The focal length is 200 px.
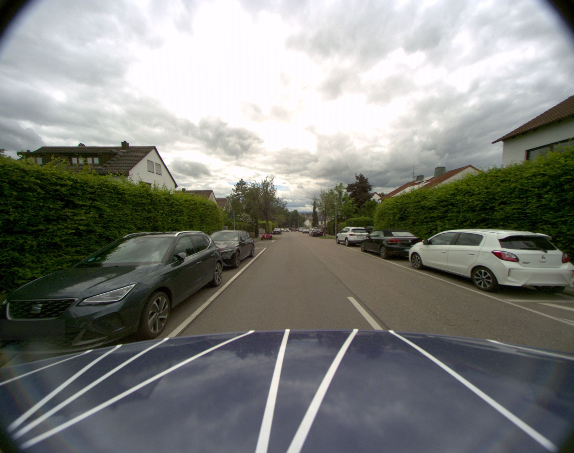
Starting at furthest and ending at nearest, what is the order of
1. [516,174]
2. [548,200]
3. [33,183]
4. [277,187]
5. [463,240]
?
[277,187]
[516,174]
[548,200]
[463,240]
[33,183]

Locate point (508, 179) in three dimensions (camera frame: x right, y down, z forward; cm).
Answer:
(882, -197, 807)

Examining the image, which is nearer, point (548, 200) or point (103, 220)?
point (103, 220)

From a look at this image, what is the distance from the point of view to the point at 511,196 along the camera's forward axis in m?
7.43

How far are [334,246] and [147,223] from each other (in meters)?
13.0

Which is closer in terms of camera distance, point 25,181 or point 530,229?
point 25,181

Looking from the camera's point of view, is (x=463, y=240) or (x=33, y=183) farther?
(x=463, y=240)

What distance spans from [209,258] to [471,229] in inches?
432

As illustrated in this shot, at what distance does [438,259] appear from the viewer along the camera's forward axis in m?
6.13

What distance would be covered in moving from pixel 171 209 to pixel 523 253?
447 inches

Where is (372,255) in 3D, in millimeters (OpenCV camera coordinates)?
(4922, 1578, 11820)

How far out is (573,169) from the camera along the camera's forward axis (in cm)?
592

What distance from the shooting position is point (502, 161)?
15.2 meters

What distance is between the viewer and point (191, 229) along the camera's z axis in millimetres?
11248

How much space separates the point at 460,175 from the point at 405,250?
25304 mm

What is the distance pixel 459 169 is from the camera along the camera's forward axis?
27.1 metres

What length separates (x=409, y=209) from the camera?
13.9 meters

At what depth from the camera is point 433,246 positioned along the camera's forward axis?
21.3 ft

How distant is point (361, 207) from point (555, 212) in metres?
41.6

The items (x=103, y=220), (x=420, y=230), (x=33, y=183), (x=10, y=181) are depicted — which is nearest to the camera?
(x=10, y=181)

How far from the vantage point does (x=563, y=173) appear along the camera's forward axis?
241 inches

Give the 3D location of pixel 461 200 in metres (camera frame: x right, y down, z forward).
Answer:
(8.43, -1.38, 9.78)

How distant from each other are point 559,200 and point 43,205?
1369cm
